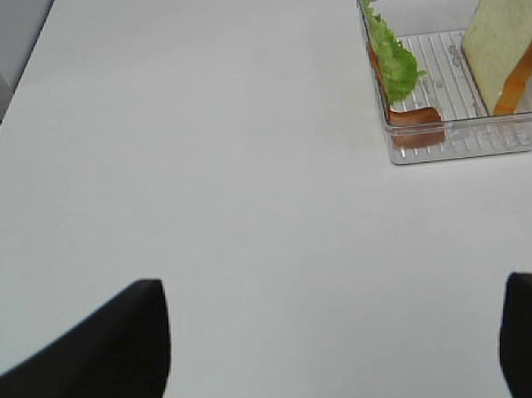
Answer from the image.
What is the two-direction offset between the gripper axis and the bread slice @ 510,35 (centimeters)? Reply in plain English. Correction is 15.0 cm to the right and 0.7 cm up.
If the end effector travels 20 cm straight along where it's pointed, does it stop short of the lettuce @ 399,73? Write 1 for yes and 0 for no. 1
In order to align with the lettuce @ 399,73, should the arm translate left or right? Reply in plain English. Right, judging by the image.
